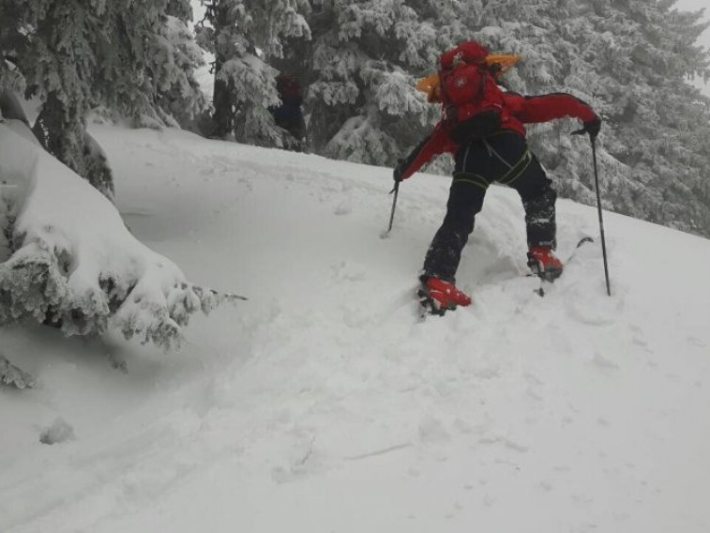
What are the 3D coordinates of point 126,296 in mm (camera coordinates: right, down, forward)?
(-1421, 189, 3549)

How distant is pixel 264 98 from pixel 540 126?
776 cm

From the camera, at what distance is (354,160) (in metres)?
12.4

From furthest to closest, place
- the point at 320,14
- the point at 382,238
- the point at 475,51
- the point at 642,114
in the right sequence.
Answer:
the point at 642,114, the point at 320,14, the point at 382,238, the point at 475,51

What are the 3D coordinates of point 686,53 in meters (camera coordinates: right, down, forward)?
(12.17, -7.85, 20.77)

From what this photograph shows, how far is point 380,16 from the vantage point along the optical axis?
11.5 metres

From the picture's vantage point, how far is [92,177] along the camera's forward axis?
506cm

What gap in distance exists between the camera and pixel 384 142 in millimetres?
12759

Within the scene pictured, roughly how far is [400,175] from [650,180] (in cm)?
1649

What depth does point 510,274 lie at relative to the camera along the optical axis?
17.3ft

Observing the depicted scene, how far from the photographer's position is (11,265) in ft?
10.2

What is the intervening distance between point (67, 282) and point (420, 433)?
219 cm

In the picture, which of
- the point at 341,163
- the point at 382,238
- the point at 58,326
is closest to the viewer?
the point at 58,326

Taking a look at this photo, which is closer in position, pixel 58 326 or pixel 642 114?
pixel 58 326

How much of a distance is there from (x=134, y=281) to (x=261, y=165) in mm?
4940

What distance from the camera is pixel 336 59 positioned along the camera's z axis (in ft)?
40.0

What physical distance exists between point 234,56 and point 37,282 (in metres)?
8.79

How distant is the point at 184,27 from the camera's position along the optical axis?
24.5 feet

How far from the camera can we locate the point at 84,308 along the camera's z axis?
3.32 metres

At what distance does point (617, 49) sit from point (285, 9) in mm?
16890

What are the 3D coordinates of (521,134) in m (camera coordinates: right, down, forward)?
(1.48, -1.17, 5.04)

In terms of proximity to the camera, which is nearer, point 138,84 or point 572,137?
point 138,84
